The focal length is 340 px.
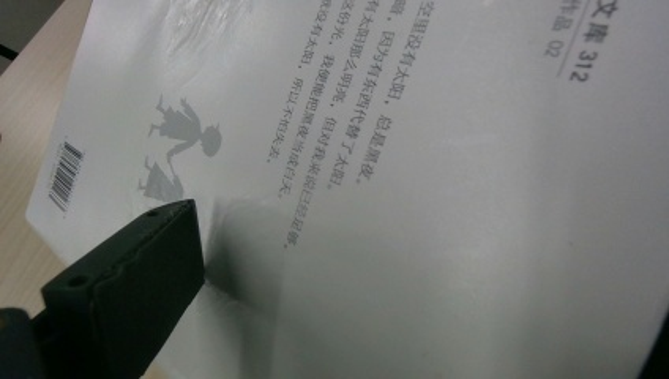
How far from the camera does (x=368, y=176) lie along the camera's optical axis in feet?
0.232

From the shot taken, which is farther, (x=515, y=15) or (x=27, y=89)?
(x=27, y=89)

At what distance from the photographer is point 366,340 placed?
0.068m

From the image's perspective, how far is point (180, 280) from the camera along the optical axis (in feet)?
0.258

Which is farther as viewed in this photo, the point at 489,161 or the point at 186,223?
the point at 186,223

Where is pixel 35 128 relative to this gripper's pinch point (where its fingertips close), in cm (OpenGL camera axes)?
(-25.2, 5.7, -16.1)

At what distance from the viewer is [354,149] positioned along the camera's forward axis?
0.073 m

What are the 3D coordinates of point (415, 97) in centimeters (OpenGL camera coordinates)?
(1.6, 1.8, -6.8)

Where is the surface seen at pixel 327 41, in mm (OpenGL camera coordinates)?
(-2, 34, -79)

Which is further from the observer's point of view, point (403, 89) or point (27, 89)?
point (27, 89)

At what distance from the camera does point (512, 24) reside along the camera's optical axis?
0.061 metres

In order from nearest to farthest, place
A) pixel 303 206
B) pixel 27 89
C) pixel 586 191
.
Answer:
1. pixel 586 191
2. pixel 303 206
3. pixel 27 89

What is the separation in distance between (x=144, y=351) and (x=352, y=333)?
0.040 meters

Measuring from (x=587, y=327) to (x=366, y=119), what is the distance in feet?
0.171

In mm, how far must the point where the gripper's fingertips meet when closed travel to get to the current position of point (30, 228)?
228

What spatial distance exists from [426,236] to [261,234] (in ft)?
0.131

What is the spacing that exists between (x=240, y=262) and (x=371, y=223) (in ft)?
0.120

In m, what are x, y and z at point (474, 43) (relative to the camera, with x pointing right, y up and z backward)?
(0.026, 0.027, -0.064)

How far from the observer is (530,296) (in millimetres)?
55

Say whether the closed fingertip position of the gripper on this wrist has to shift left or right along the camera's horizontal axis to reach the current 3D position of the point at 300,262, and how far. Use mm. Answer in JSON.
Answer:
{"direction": "left", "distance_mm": 17}

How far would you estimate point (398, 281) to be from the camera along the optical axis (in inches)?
2.57

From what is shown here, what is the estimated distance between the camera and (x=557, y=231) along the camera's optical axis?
0.054m

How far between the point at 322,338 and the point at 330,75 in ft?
0.191

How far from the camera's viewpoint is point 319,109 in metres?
0.079

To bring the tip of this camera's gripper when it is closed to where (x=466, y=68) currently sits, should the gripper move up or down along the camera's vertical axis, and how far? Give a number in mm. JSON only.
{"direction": "up", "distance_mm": 30}

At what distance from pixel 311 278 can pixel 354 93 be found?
0.135 feet

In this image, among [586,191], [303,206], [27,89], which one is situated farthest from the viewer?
[27,89]
